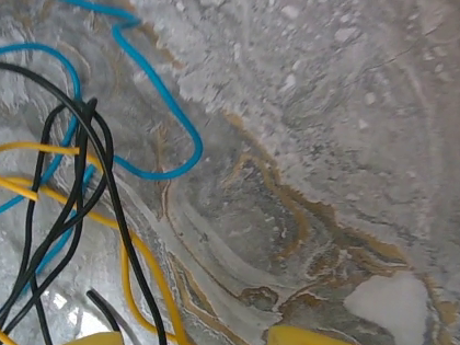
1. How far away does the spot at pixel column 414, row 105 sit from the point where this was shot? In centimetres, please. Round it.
11 centimeters
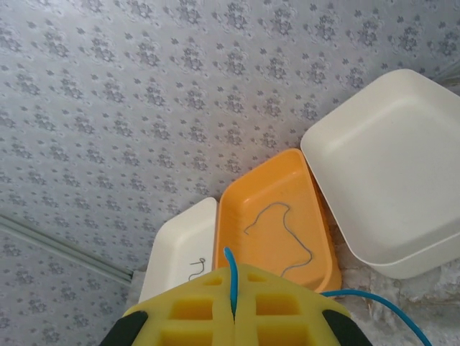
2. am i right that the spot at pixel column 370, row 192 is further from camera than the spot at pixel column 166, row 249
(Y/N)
N
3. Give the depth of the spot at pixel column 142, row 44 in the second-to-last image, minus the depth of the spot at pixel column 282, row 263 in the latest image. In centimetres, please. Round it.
-44 centimeters
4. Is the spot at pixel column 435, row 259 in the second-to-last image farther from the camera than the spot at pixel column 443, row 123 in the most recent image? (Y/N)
N
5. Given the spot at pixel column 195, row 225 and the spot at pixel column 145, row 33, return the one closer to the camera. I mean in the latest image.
the spot at pixel column 145, row 33
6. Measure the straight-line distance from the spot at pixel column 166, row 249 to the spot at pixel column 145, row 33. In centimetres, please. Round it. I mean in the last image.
58 centimeters
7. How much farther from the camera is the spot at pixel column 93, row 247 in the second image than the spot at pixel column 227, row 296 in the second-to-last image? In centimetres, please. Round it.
80 centimeters
